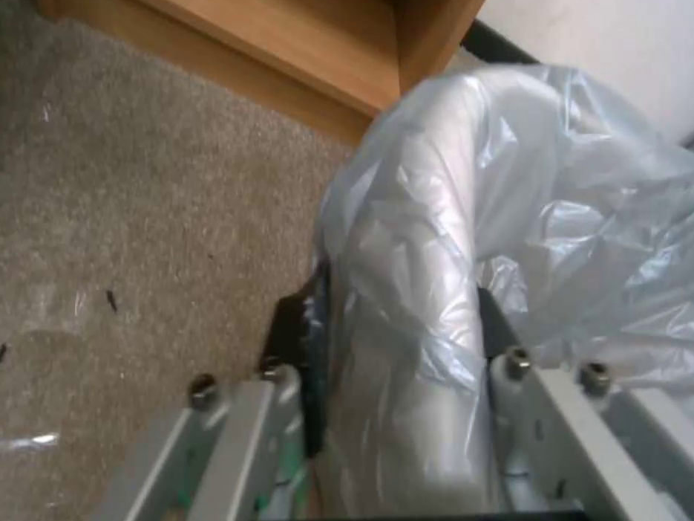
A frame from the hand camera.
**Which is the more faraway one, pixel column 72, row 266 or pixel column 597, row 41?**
pixel column 597, row 41

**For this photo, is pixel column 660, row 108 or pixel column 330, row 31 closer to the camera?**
pixel column 330, row 31

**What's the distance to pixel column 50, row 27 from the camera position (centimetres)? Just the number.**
37.7

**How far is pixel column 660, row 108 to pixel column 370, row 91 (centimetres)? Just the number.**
63.4

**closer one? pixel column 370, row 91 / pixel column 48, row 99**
pixel column 48, row 99

